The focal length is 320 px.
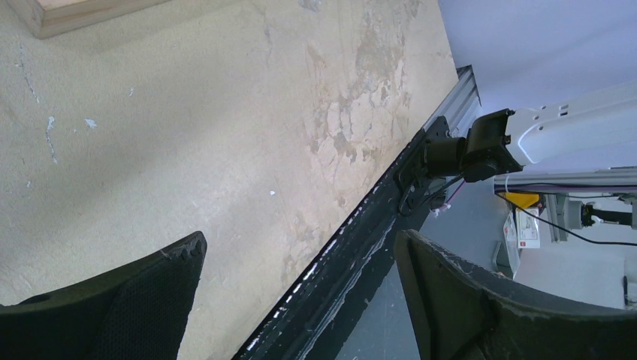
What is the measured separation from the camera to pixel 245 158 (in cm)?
31.2

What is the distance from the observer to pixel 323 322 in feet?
1.231

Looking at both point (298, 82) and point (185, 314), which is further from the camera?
point (298, 82)

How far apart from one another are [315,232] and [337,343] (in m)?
0.140

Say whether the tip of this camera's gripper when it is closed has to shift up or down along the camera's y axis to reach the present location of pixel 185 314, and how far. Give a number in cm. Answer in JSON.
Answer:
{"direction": "down", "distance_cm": 2.7}

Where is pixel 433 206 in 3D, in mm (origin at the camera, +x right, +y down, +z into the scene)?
(195, 41, 569)

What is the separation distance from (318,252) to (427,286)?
0.891 feet

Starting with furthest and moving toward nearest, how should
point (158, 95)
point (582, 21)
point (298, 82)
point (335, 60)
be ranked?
point (582, 21) → point (335, 60) → point (298, 82) → point (158, 95)

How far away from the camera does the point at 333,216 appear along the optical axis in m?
0.399

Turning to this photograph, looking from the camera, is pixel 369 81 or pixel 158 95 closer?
pixel 158 95

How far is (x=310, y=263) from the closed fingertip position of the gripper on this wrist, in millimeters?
237

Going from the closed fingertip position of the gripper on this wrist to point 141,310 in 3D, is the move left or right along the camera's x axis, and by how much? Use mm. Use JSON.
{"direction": "left", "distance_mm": 47}

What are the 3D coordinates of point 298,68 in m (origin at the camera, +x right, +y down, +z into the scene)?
(-0.028, -0.128, 0.361)

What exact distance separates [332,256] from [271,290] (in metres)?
0.091

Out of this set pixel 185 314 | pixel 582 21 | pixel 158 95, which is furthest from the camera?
pixel 582 21

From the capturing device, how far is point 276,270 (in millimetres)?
338

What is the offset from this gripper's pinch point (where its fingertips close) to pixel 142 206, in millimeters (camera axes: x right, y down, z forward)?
(-131, -7, 98)

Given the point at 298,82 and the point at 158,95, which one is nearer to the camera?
the point at 158,95

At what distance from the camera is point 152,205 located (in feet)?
0.826

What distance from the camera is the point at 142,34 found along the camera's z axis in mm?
247

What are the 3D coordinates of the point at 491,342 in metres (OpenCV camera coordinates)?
(0.040, 0.038, 0.077)

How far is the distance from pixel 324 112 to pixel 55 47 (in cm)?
25.2

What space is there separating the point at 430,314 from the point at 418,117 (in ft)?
1.579

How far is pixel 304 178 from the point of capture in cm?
36.6

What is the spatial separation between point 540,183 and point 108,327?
2.915 ft

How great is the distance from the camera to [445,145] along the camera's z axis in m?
0.509

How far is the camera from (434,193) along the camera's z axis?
0.553m
